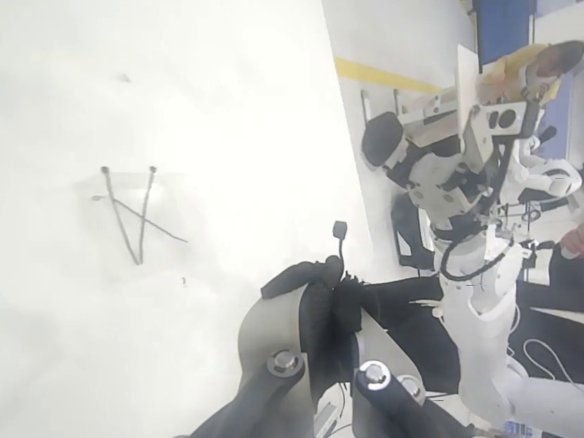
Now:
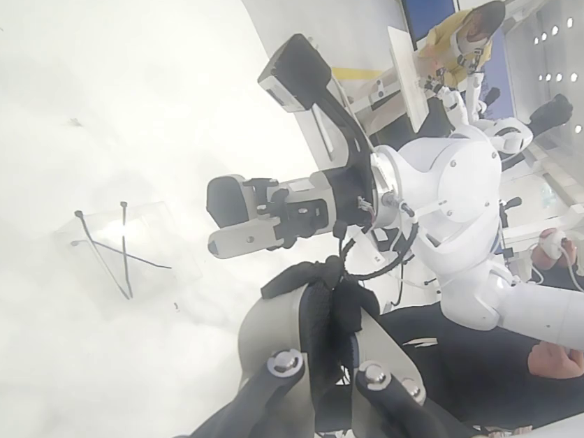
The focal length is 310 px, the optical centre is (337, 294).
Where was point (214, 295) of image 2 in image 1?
[225, 277]
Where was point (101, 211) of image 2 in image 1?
[128, 171]
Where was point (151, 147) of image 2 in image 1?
[195, 118]
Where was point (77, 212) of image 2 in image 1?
[104, 167]
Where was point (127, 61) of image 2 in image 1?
[190, 28]
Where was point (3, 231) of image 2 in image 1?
[27, 172]
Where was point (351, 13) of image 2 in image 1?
[423, 25]
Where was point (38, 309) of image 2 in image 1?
[44, 257]
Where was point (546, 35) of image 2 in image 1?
out of view
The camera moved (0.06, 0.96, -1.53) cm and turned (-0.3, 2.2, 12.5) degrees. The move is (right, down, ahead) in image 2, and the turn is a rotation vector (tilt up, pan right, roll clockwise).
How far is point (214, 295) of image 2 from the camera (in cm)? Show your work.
Match in image 1: (225, 277)
Lens distortion: small
Corrected for the turn = (225, 277) rotated by (0.3, -2.2, -12.5) degrees = (210, 301)
Disparity in y = 301 − 295 = 6 px, too small to triangulate
Depth by eye ≈ 42.5 cm
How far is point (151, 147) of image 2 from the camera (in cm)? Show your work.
Match in image 1: (195, 118)
Lens distortion: small
Corrected for the turn = (195, 118) rotated by (0.3, -2.2, -12.5) degrees = (144, 149)
Disparity in x = 144 − 151 = -7 px, too small to triangulate
Depth by eye ≈ 38.6 cm
